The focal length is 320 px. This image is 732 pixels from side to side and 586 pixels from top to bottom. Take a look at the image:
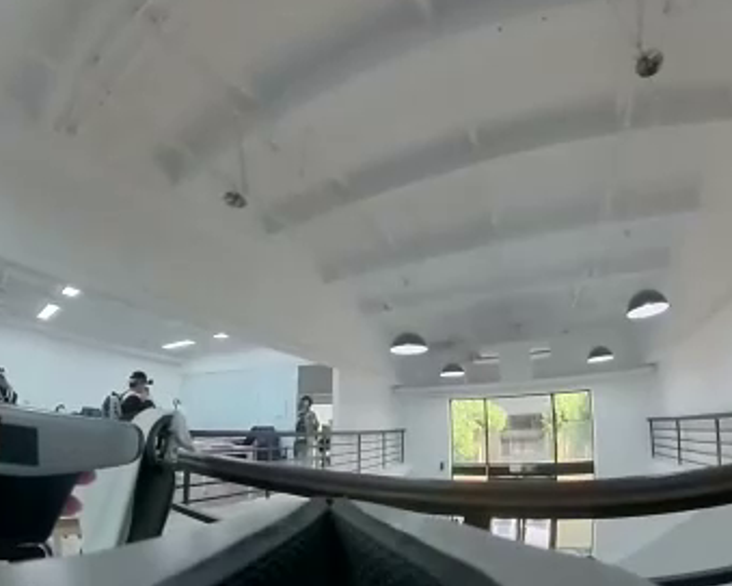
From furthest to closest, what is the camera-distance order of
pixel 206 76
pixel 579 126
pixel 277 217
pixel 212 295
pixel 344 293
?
pixel 344 293, pixel 277 217, pixel 212 295, pixel 579 126, pixel 206 76

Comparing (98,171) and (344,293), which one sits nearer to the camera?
(98,171)

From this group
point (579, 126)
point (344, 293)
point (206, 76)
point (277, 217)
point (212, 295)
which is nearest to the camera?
point (206, 76)

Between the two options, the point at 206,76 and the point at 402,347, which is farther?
the point at 402,347

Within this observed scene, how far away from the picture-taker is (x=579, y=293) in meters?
4.959

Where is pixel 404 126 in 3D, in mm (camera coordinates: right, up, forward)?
(388, 1596, 3006)

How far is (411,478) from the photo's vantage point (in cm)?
71.2

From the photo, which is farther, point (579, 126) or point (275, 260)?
point (275, 260)

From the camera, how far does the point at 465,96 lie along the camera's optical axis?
8.782 ft

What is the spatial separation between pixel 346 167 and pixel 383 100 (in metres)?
0.915

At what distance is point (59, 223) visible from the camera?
2103 millimetres

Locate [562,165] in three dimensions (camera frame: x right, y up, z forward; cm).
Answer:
(210.9, 139.7, 320.6)

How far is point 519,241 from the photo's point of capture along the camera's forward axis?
4.259 metres

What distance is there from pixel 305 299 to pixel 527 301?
3761 mm

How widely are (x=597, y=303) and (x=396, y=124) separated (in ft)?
15.217

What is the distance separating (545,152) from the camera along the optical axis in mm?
3099

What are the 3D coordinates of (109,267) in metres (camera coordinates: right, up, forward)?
(-2.354, 0.306, 2.480)

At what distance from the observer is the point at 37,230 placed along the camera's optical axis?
1.926m

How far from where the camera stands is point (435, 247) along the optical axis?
182.32 inches

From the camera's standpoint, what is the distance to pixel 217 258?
3.644m

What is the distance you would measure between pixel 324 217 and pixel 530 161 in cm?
250.9

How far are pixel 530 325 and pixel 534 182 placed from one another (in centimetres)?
339.8

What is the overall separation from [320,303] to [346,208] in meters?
1.781
